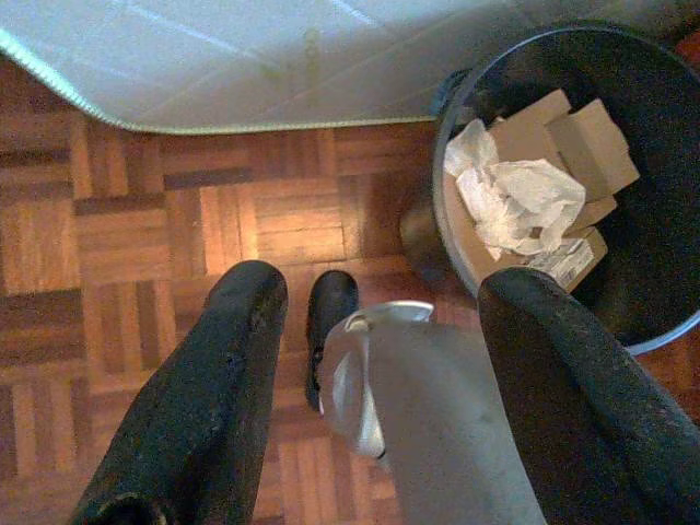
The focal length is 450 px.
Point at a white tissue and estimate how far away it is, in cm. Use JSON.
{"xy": [511, 199], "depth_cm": 51.8}
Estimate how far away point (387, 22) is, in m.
0.42
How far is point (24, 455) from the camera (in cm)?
61.1
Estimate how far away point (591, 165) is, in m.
0.50
